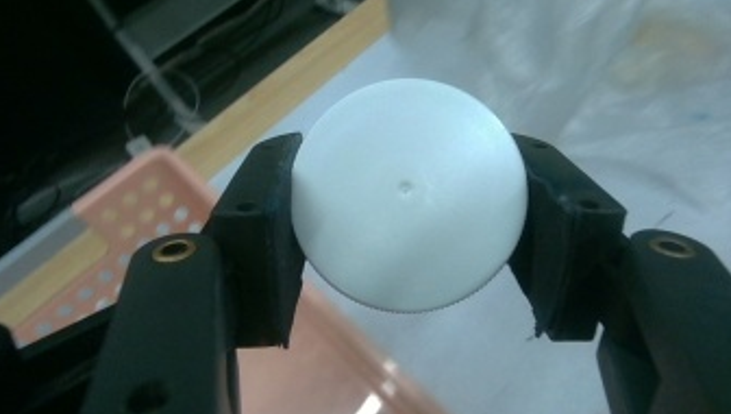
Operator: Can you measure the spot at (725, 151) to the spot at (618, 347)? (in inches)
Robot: About 10.4 in.
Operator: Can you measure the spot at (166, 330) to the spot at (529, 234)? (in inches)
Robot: About 2.7 in.
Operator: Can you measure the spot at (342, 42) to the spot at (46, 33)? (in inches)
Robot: About 51.0 in.
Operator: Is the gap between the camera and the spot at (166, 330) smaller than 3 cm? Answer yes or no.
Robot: No.
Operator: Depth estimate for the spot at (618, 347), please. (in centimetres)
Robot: About 7.5 cm.
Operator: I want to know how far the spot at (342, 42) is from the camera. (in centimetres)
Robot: About 48.9 cm.
